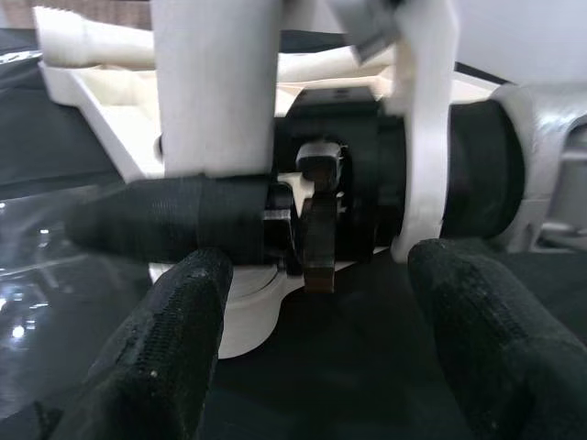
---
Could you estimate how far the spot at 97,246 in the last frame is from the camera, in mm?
111 mm.
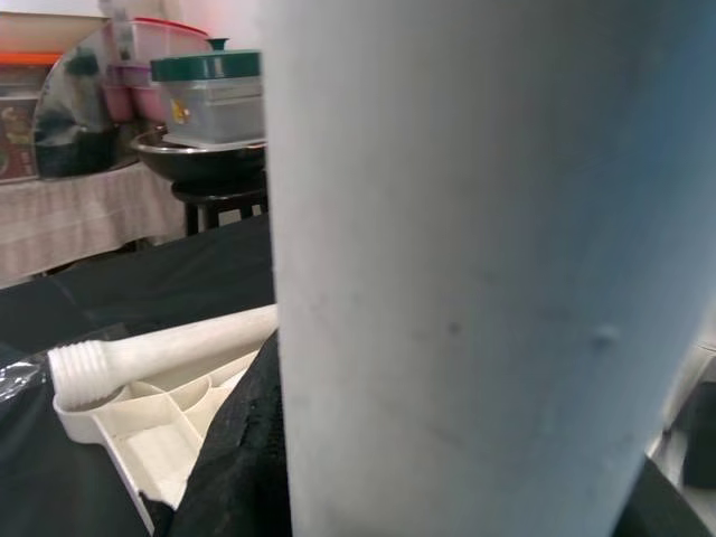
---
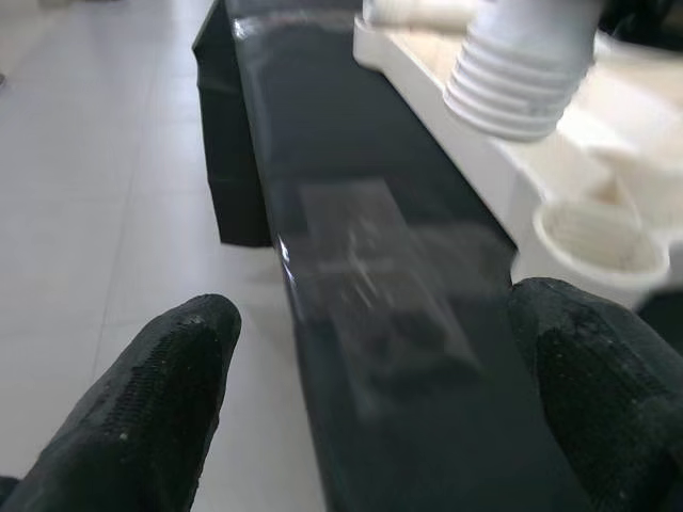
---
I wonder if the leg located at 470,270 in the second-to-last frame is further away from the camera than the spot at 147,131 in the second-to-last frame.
No.
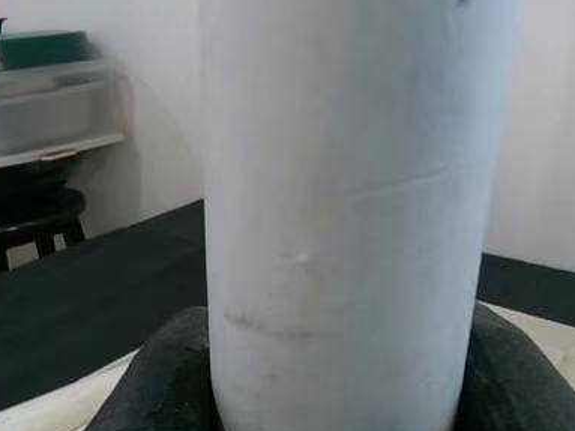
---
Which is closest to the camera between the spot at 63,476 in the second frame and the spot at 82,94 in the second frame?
The closer one is the spot at 63,476 in the second frame.
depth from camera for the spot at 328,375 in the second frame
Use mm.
I'd estimate 61 mm.
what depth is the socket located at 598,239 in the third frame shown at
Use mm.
It's 221 mm away.
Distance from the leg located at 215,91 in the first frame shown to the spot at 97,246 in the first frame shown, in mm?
About 58 mm, straight-line.
